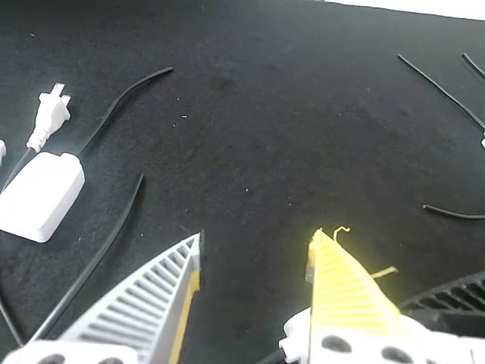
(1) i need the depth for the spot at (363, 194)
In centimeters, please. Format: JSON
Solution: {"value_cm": 26.5}
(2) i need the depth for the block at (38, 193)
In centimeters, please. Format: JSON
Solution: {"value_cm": 19.3}
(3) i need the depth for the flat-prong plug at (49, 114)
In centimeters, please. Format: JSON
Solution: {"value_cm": 23.1}
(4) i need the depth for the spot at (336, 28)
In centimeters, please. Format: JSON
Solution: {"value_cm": 39.7}
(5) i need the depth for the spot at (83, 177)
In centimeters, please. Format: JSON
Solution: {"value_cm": 21.6}
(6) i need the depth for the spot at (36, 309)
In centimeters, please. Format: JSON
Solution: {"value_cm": 17.8}
